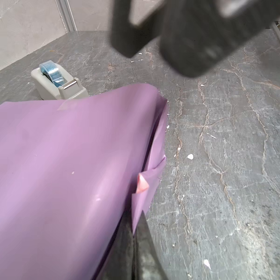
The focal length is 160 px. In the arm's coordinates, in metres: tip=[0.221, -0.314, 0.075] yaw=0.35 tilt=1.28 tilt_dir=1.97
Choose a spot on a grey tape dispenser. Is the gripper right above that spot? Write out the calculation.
Grey tape dispenser: at (57, 83)
Going straight down, the gripper lands at: (132, 223)
Gap right in the image ≈ -0.137 m
Gap up in the image ≈ 0.230 m
Image right, in the arm's axes = (cos(yaw), sin(yaw)) = (cos(0.35), sin(0.35)) = (0.939, 0.343)
Image up, in the arm's axes = (-sin(yaw), cos(yaw)) = (-0.343, 0.939)
Move = gap right · image right + gap up · image up = -0.137 · (0.939, 0.343) + 0.230 · (-0.343, 0.939) = (-0.208, 0.169) m
New position = tip + move = (0.221, -0.314) + (-0.208, 0.169) = (0.013, -0.145) m
Distance to move = √((-0.208)² + 0.169²) = 0.268 m
Lined up (within 0.02 m)? 0.268 ≥ 0.02, so no
